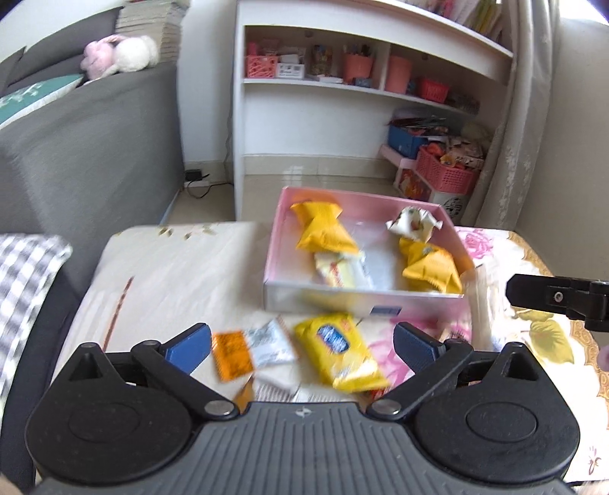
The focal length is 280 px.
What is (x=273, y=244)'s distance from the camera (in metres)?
0.307

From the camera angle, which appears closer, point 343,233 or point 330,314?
point 330,314

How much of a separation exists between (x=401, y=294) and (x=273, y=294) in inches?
4.91

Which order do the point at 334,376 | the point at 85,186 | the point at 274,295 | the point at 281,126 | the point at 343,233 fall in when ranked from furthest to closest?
1. the point at 281,126
2. the point at 85,186
3. the point at 343,233
4. the point at 274,295
5. the point at 334,376

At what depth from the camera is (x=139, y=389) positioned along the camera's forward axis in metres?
0.060

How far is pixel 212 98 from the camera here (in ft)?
3.012

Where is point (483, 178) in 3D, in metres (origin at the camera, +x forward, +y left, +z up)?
(0.800, -0.626, 0.277)

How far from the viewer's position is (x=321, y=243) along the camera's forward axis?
1.088 feet

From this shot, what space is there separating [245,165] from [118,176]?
734 millimetres

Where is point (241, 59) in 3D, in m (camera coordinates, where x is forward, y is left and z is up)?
(0.565, 0.150, 0.493)

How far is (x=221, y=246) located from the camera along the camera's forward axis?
360 mm

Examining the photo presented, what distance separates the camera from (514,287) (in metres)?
0.127

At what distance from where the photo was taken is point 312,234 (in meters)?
0.334

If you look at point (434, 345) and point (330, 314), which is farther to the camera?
point (330, 314)

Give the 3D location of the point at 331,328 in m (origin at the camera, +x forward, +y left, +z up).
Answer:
(0.261, -0.028, -0.066)

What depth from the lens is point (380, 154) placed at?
4.054 feet

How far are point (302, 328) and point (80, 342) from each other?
24.6 cm

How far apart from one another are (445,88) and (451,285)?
0.974 metres

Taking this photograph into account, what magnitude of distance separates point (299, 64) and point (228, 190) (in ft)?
1.841

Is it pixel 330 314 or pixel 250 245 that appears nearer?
pixel 330 314

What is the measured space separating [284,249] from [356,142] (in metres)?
1.001

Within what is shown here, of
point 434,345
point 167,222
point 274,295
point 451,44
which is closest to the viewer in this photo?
point 434,345

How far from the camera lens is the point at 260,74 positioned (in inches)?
31.19
